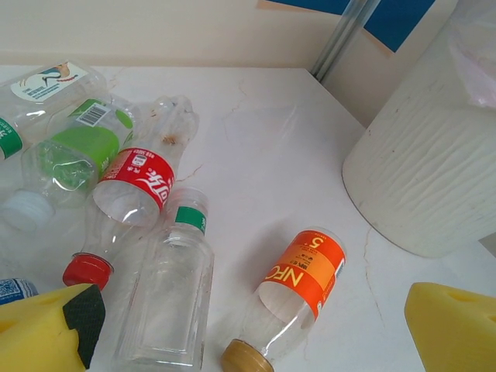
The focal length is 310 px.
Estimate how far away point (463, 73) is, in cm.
30.1
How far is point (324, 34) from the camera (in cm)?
67.8
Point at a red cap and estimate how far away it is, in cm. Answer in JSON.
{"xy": [87, 267], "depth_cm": 21.8}
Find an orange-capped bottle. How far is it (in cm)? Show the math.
Pixel: (281, 313)
Edge pixels: (257, 290), (313, 323)
Size in pixels = √((313 - 257)² + (323 - 290)²) = 65 px
Actual size ≈ 5.5 cm
Depth = focal length × actual size / size in pixels = 310 × 5.5 / 65 = 26.2 cm
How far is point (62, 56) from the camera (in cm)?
40.7
